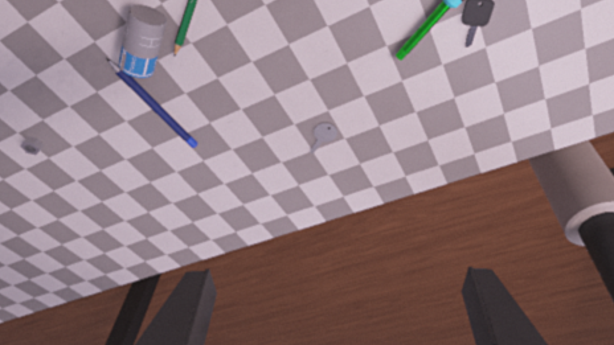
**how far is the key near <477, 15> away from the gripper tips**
about 35 cm

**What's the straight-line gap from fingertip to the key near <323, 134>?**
about 38 cm

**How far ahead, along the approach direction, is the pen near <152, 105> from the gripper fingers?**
about 33 cm

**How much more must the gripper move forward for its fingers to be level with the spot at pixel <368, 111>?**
about 33 cm

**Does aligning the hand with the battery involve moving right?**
nope

